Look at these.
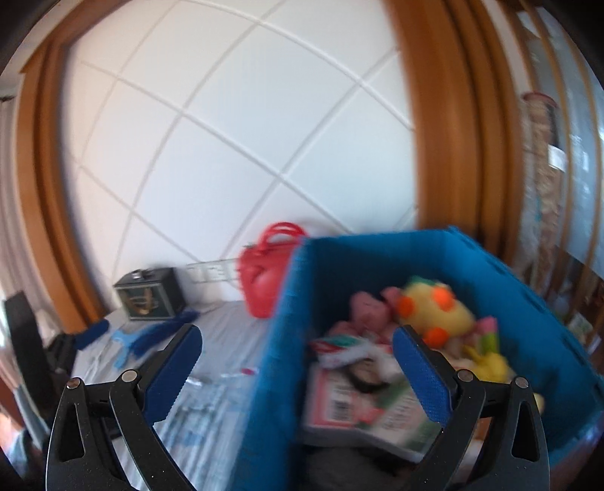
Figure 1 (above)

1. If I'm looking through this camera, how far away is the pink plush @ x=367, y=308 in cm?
52.8
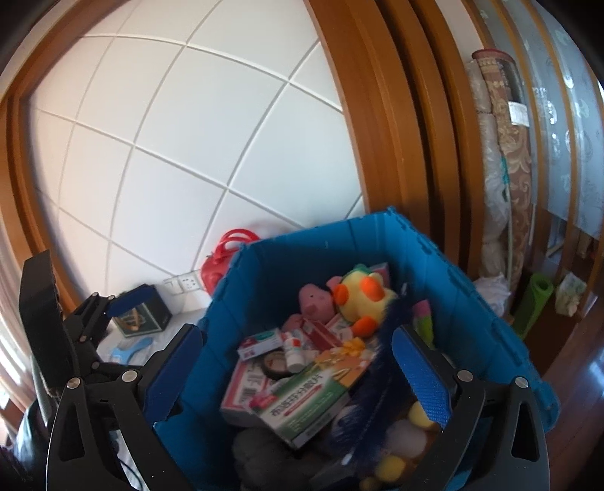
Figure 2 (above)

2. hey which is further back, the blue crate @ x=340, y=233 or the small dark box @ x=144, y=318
small dark box
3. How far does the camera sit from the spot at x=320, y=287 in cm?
63.1
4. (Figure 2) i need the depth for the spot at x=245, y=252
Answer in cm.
56.0
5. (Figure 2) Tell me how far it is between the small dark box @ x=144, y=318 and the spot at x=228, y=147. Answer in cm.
75.0
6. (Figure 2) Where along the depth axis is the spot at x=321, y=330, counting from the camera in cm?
46.0
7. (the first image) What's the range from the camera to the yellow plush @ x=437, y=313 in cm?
35.8
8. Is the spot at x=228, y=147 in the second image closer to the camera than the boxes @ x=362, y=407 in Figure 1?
Nope
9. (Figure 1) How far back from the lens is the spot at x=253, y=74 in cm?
55.9
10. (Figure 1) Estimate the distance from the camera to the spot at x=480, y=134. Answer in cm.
48.6
